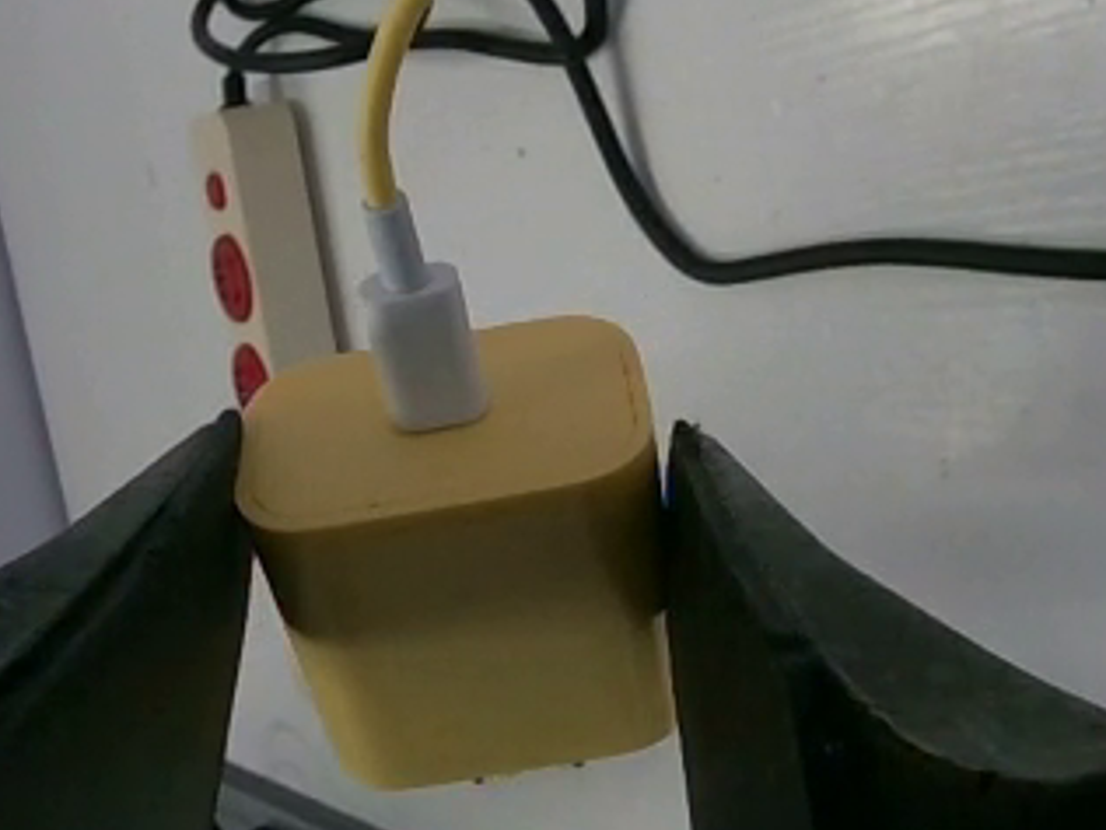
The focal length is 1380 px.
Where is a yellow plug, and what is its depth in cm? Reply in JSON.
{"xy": [460, 572], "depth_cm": 13.6}
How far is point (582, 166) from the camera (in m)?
0.426
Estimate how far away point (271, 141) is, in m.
0.536
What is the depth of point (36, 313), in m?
0.822
